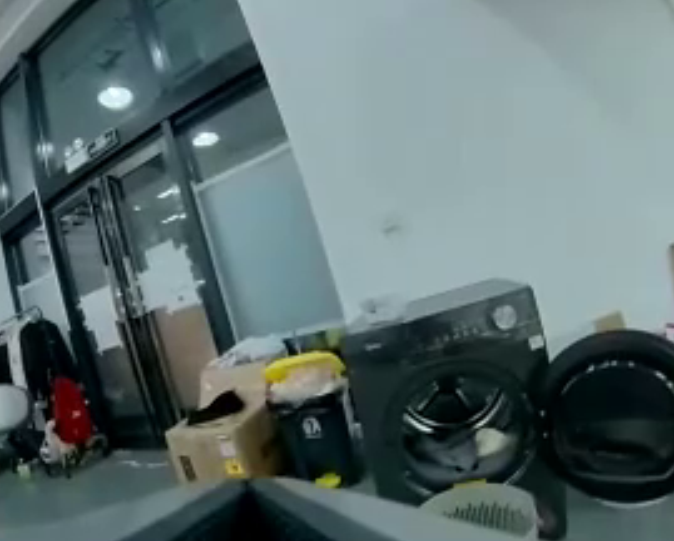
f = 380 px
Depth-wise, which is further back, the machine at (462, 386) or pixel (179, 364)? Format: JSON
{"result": "pixel (179, 364)"}
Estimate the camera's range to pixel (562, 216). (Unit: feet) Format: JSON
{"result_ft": 5.8}
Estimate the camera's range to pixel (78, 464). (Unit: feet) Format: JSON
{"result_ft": 8.6}
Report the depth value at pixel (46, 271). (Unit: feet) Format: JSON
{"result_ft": 10.6}
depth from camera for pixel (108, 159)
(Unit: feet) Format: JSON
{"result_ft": 9.2}
